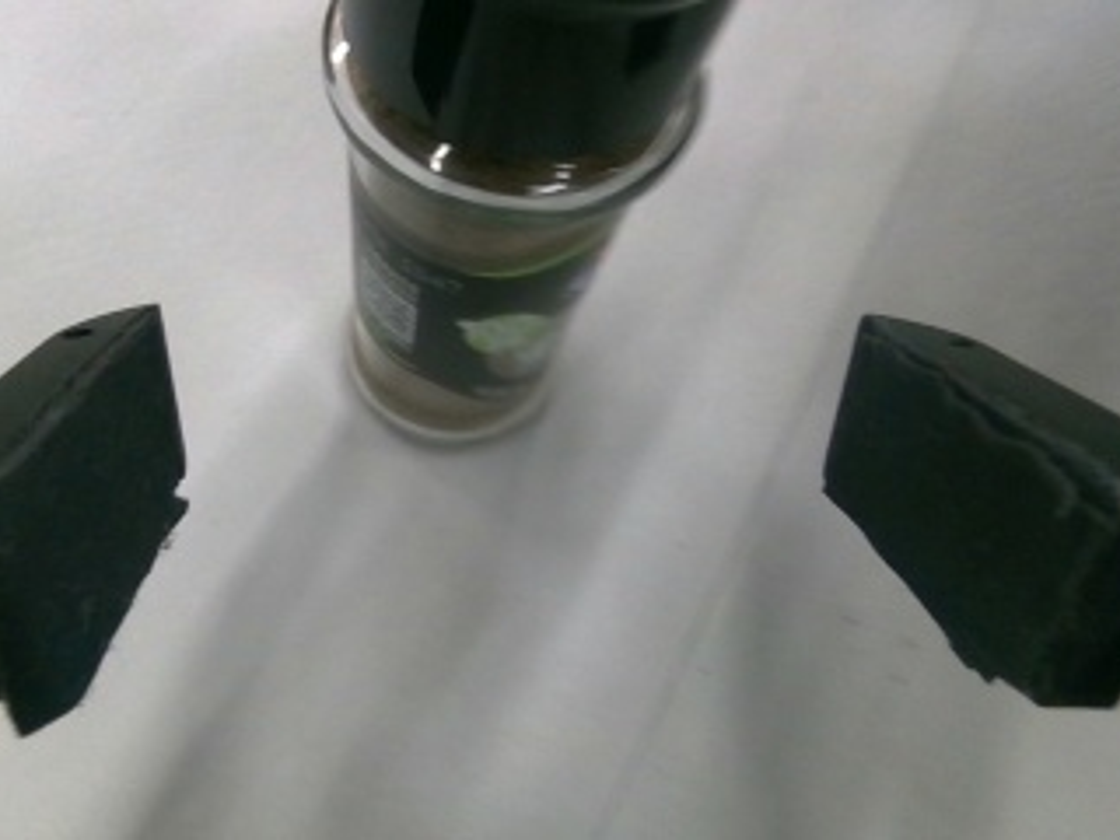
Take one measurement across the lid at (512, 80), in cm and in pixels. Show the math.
True size ≈ 3.1 cm
Endpoints: (362, 80), (691, 80)
Apparent size = 691 - 362 = 329 px
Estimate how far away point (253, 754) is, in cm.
12.5
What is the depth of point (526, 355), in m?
0.117
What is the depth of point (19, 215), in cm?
15.7
